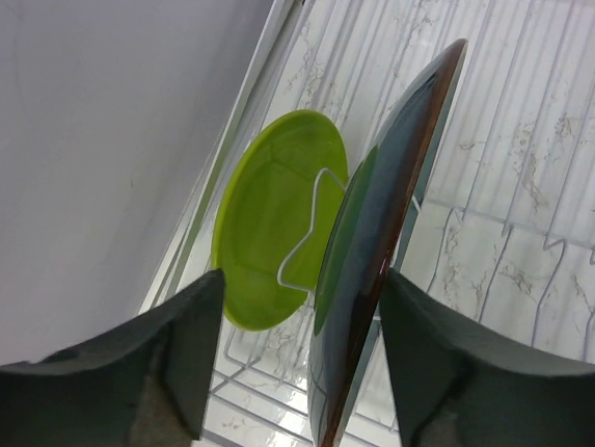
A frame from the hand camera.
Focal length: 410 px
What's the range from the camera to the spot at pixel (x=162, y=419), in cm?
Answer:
8.3
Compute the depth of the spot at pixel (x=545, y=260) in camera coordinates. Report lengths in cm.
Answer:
30.5
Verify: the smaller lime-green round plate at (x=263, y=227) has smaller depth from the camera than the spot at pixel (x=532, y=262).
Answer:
yes
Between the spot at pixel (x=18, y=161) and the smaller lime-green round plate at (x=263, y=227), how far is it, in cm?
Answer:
15.2
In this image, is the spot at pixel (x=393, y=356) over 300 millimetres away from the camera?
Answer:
no
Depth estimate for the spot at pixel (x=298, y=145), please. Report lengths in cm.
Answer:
26.0
